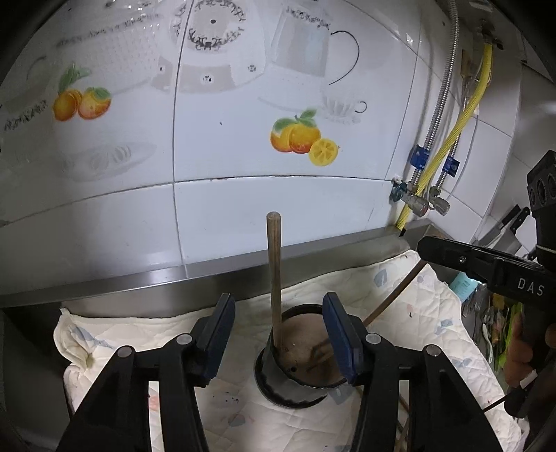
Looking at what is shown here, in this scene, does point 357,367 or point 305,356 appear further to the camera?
point 305,356

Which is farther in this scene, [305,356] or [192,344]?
[305,356]

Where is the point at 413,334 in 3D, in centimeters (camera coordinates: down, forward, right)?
(18.6, 33.8, 27.2)

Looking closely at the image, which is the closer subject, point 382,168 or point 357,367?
point 357,367

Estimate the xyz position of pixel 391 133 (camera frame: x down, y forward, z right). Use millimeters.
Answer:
(-173, 276, 181)

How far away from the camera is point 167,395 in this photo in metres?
0.047

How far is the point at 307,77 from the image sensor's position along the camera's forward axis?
0.574ft

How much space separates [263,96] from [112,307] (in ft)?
0.980

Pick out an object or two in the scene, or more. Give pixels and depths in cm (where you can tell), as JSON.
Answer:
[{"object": "dark round utensil holder", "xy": [299, 358], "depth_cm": 27.4}, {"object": "quilted white cloth", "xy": [427, 313], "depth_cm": 38.0}, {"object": "white tiled wall", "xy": [243, 174], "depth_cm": 22.1}, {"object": "steel ledge", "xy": [209, 271], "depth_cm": 25.3}, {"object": "wooden stick", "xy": [275, 278]}]

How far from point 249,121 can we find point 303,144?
0.237ft

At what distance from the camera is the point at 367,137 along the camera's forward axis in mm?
262

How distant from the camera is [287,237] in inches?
12.32

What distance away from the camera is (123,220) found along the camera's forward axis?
0.181 metres

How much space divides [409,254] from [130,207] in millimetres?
607

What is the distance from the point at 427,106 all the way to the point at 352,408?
525 mm

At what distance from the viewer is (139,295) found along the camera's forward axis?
0.698ft

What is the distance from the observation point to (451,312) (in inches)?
14.51

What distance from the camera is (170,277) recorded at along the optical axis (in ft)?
0.760
